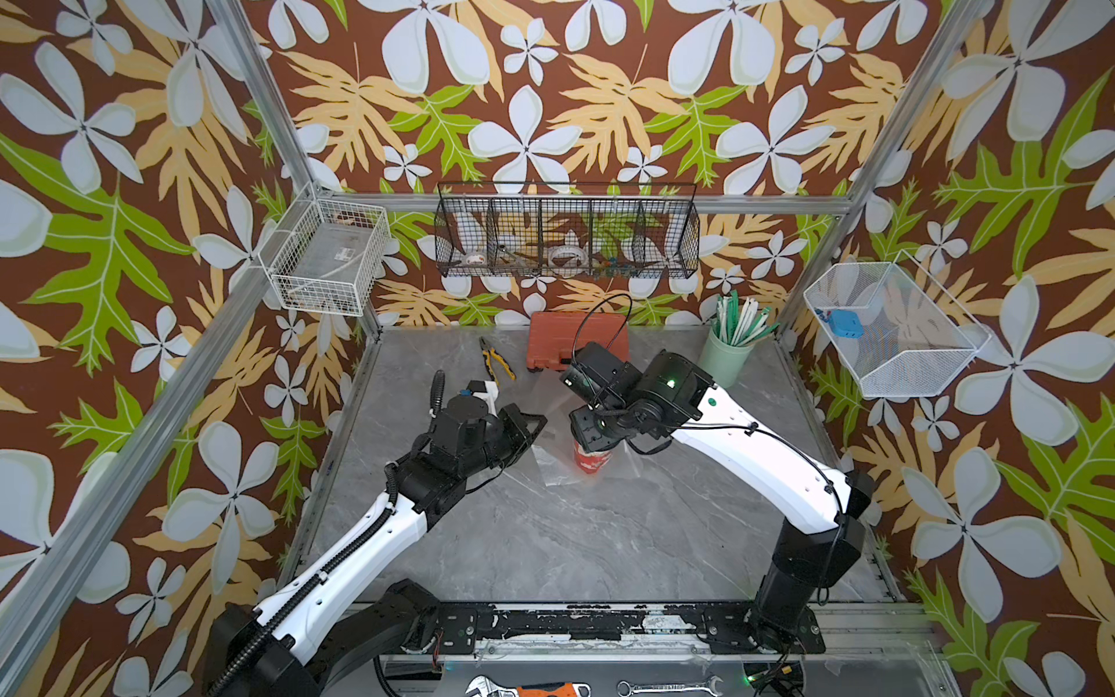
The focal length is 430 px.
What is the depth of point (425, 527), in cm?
53.7
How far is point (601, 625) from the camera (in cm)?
76.2
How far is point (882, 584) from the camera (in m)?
0.825
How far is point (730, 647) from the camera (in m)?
0.739
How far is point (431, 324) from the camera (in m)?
1.268
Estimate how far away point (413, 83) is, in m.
0.784
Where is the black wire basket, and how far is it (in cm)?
(492, 228), 98.2 cm
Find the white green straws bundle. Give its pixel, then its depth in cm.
(737, 323), 102.6 cm
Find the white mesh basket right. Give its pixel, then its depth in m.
(915, 340), 0.793 m
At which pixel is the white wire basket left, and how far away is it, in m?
(324, 256), 0.871 m
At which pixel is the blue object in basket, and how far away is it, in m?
(842, 323), 0.872 m
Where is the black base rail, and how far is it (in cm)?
(482, 627), 76.2 cm
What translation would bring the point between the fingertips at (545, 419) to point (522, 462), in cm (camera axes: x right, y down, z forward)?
-3.7, 6.7, -4.2
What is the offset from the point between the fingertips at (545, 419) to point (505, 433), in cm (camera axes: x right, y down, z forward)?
-5.9, 1.1, -9.4
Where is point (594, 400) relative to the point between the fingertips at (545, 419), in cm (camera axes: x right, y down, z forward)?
6.6, -4.9, -23.3
